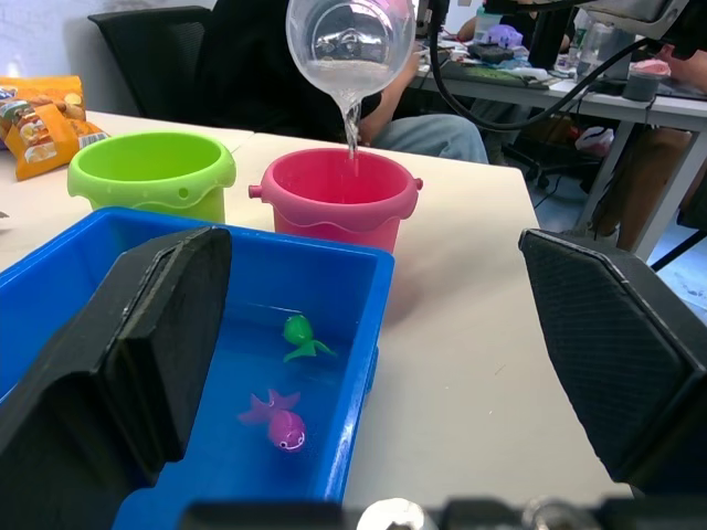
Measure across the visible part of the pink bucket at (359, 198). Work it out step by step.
Actual size ≈ 11.1 cm
Endpoints: (262, 181), (413, 208)
Size in the image = √((413 − 262)² + (208 − 181)²) = 153 px
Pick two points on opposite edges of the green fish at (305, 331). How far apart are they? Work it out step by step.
Actual size ≈ 2.4 cm
Endpoints: (304, 317), (309, 355)
Size in the image = √((309 − 304)² + (355 − 317)²) = 38 px
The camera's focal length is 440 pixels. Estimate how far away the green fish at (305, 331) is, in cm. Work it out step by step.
Depth = focal length × actual size ÷ size in the image = 440 × 2.4 ÷ 38 = 27.8 cm
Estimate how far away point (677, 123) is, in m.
1.055
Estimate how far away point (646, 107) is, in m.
1.055
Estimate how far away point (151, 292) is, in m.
0.063
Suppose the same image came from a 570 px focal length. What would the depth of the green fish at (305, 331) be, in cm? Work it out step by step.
Depth = focal length × actual size ÷ size in the image = 570 × 2.4 ÷ 38 = 36.0 cm
